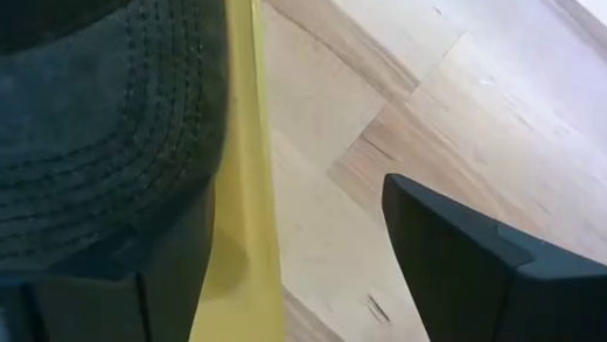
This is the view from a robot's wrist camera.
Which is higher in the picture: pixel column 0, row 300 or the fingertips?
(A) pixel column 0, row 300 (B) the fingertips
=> (B)
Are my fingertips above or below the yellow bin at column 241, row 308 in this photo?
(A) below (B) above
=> (B)
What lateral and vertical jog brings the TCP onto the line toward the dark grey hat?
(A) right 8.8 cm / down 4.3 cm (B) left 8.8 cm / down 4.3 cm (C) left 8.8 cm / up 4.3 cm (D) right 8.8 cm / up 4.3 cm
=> (C)
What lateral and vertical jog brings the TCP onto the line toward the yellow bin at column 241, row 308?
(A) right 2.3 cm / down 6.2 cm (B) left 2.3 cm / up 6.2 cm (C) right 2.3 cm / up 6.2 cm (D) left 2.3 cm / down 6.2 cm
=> (D)
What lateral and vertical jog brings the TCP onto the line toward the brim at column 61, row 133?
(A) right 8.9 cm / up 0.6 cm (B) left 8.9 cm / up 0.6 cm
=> (B)
